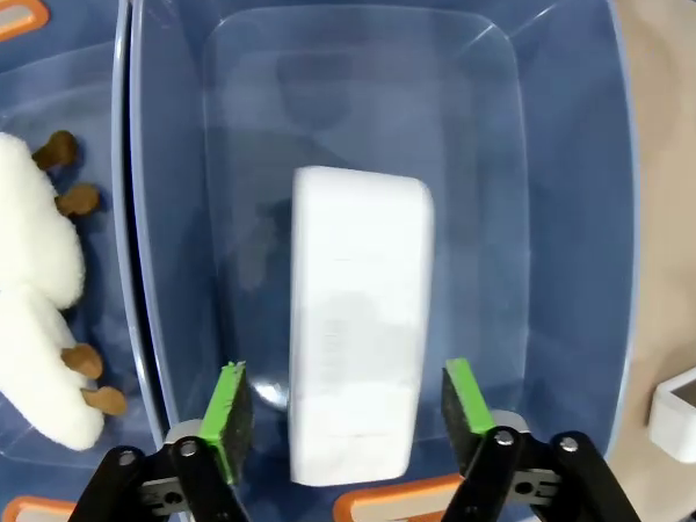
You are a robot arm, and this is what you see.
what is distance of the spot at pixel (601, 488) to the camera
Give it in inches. 3.0
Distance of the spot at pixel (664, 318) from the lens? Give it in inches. 11.0
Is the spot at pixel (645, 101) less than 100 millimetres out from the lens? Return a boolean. false
